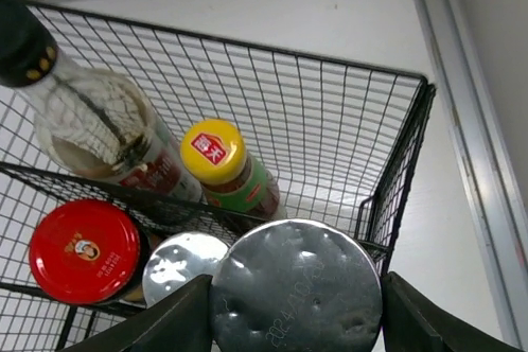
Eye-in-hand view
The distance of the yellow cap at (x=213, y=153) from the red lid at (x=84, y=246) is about 11.3 centimetres.
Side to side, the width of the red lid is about 6.7 centimetres.
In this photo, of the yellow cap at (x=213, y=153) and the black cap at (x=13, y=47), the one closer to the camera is the black cap.
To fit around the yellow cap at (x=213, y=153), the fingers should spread 3.2 centimetres.
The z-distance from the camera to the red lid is 25.7 centimetres.
